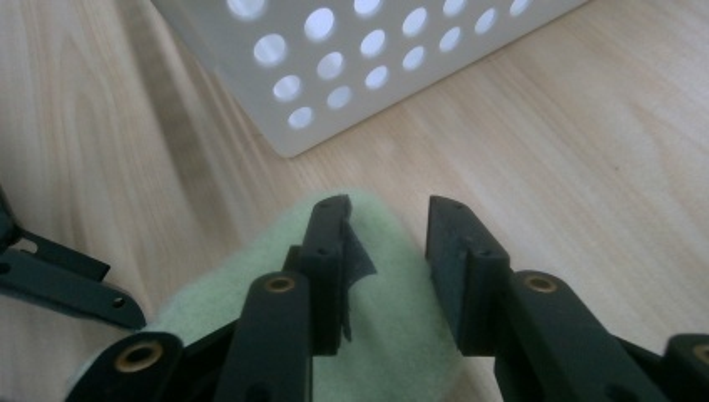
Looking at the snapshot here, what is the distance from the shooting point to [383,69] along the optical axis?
12.4cm

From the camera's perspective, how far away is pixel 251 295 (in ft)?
0.22

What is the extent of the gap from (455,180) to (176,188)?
11.1cm

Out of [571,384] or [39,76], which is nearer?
[571,384]

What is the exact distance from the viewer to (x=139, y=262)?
139mm

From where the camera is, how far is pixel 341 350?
10.2 centimetres

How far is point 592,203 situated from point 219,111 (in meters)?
0.15

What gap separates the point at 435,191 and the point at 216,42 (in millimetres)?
85

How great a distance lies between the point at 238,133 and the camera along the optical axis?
15.5 cm

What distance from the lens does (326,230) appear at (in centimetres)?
8.4

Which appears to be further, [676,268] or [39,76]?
[39,76]

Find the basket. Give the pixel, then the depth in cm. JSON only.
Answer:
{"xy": [377, 51], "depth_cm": 11.5}

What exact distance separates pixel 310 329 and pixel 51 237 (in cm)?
14.8

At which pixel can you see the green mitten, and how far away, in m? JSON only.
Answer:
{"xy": [393, 335], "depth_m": 0.114}

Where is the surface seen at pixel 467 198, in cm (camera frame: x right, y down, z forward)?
(4.0, -0.1, 12.9)

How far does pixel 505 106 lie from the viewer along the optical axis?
0.14m

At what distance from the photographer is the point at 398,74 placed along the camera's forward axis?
0.13 metres

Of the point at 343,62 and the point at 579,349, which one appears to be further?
the point at 343,62

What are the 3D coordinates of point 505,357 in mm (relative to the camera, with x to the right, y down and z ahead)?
(29, 30, 68)
